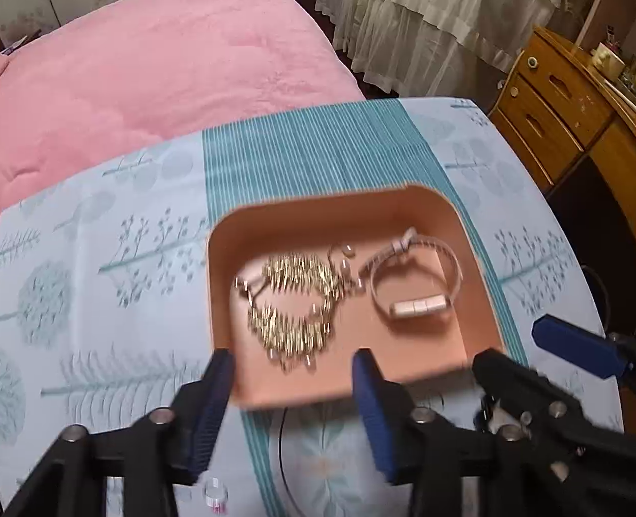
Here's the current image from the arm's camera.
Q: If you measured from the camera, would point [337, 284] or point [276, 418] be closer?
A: point [276, 418]
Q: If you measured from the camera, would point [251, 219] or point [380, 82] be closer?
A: point [251, 219]
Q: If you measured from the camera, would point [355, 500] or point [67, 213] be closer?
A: point [355, 500]
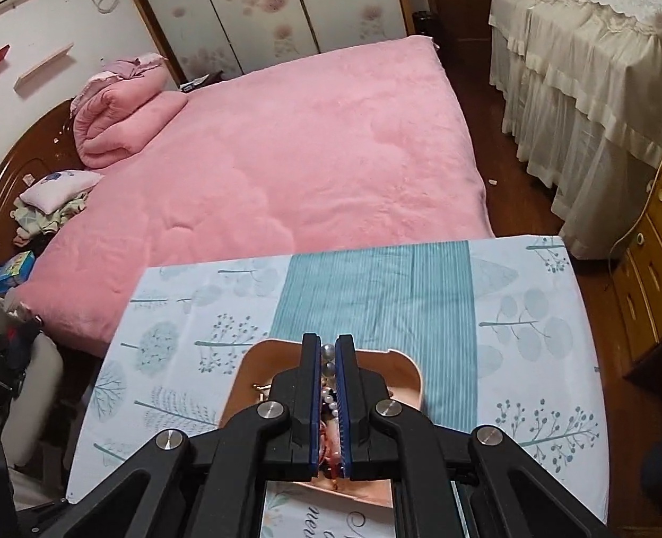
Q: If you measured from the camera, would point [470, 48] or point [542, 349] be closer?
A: point [542, 349]
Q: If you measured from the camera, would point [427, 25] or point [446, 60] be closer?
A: point [427, 25]
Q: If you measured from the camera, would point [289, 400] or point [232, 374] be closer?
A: point [289, 400]
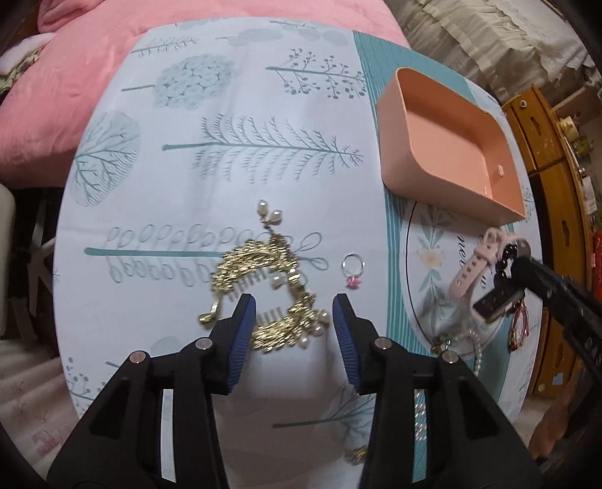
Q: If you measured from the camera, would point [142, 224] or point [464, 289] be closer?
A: point [464, 289]
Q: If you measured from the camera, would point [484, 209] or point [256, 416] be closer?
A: point [256, 416]
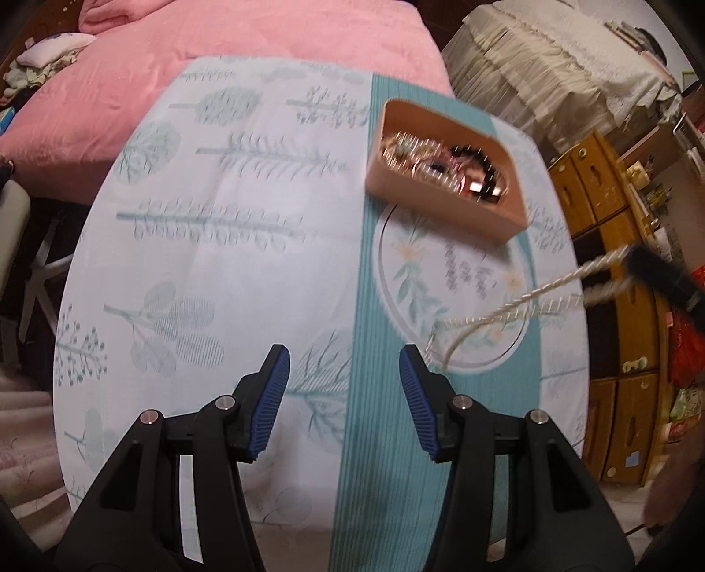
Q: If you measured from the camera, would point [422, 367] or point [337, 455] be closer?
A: point [422, 367]
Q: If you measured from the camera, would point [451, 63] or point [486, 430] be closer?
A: point [486, 430]
